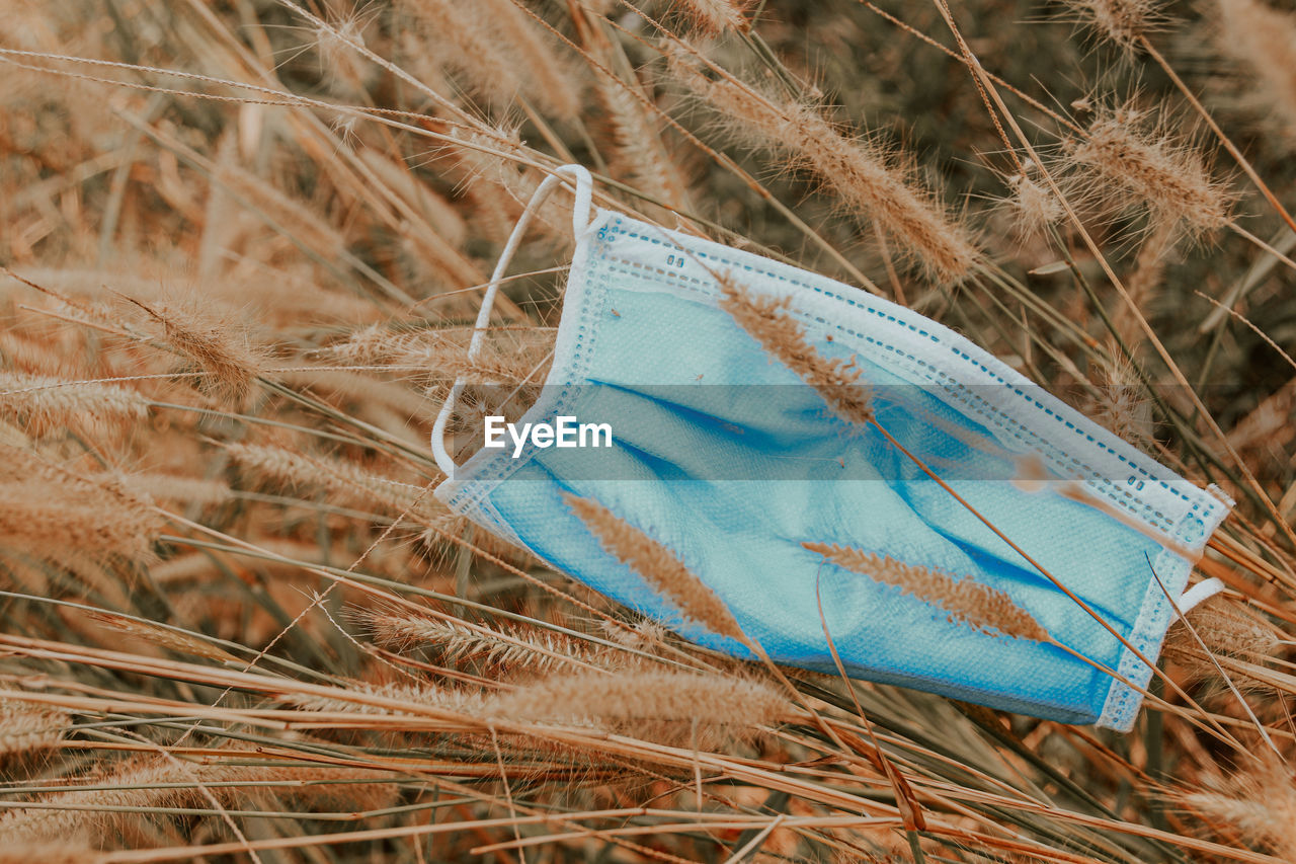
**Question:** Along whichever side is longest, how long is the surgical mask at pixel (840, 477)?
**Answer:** 7.6 inches

